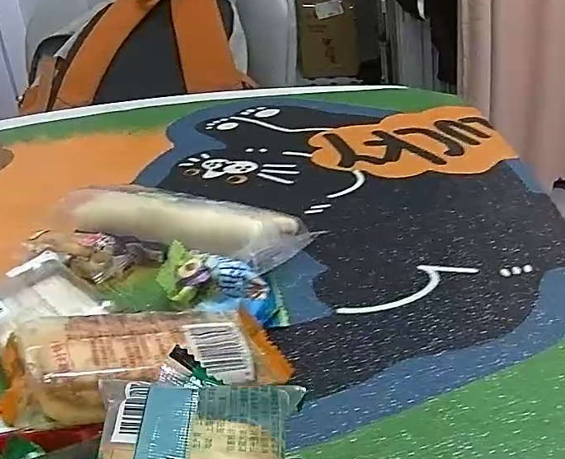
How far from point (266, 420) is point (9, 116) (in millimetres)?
1208

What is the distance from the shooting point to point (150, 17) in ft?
2.785

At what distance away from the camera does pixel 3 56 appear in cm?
111.4

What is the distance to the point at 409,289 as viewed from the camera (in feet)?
0.947

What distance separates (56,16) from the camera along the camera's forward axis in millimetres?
947

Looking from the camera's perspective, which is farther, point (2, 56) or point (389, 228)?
point (2, 56)

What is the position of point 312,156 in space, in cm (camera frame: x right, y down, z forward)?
(2.1, -5.0, 42.2)

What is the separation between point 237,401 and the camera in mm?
146

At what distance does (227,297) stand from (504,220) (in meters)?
0.175

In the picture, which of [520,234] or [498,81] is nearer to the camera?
[520,234]

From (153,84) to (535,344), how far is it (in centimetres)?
66.0

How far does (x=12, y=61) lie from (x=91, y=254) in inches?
39.21

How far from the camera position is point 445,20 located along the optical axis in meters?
1.652

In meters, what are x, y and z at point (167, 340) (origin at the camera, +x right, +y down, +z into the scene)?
(-0.041, 0.040, 0.215)

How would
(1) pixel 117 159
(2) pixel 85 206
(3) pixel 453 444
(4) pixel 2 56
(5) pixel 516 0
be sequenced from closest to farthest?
(3) pixel 453 444 → (2) pixel 85 206 → (1) pixel 117 159 → (4) pixel 2 56 → (5) pixel 516 0

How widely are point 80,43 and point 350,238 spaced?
2.256 feet

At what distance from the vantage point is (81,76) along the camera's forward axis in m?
0.824

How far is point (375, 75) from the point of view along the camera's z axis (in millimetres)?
2792

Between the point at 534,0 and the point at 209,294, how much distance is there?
1.577 m

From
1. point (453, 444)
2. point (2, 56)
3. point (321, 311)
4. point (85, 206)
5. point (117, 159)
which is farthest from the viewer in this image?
point (2, 56)

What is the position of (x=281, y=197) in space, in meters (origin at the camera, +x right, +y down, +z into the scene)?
(0.000, -0.020, 0.374)

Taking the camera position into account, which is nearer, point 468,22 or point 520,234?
point 520,234

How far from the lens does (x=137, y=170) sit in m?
0.427
